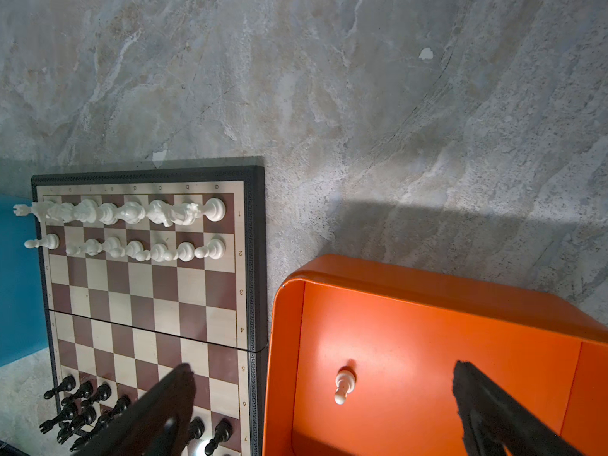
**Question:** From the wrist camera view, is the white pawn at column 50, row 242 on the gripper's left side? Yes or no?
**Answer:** yes

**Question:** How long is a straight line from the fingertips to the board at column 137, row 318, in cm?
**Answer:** It's 24.9 centimetres.

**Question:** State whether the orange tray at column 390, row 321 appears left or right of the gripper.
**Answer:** My answer: right.

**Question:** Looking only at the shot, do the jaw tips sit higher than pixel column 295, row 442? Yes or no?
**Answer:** Yes.

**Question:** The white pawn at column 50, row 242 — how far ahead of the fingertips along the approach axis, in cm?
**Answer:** 18.6 centimetres along the approach axis.

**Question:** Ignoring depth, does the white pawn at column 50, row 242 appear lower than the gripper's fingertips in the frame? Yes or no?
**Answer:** No.

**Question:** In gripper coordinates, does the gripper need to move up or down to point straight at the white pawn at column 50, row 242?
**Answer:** To aim directly at the white pawn at column 50, row 242, the end effector must shift, in its own frame, down.

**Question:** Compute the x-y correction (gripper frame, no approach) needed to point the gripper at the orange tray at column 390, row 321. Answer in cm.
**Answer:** Shift 5.3 centimetres to the right and 5.8 centimetres down.

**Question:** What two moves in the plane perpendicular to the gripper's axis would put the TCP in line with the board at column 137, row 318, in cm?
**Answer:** In gripper coordinates, pointing the fingers straight at the board at column 137, row 318 calls for a shift of 18.1 centimetres to the left and 10.4 centimetres down.

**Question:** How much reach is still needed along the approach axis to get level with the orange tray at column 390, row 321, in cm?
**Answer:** I'd say 8.3 centimetres.

